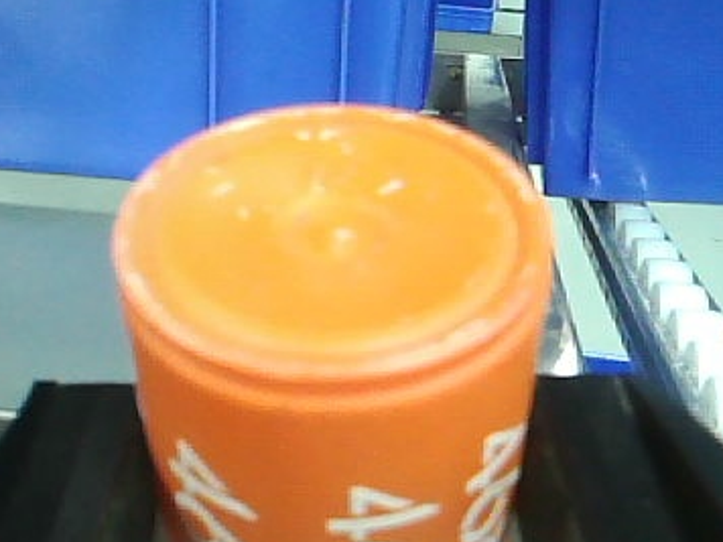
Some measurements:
<question>camera to the point at 563,92 distance pls
Report lengths in mm.</question>
<answer>629</answer>
<question>how far between the point at 563,92 and the point at 110,90
Report lengths in mm.</question>
<answer>284</answer>
<question>Would the point at 669,246 be farther from the viewpoint than the orange capacitor at 332,266? Answer yes or no.</question>
<answer>yes</answer>
<question>What's the range from the camera to the point at 484,220? Report lengths in mm.</question>
<answer>97</answer>
<question>From this vantage point, how far off is the point at 110,90? Report lengths in mm.</question>
<answer>506</answer>
<question>How far does the point at 374,51 lie from the point of view of this shot? Report lengths in mm.</question>
<answer>491</answer>
<question>If I'm looking through this camera, how far away is the point at 594,402? Report lengths in mm.</question>
<answer>106</answer>
<question>Check whether the distance from the camera to the point at 86,433 is below 63 millimeters. Answer yes or no.</question>
<answer>no</answer>
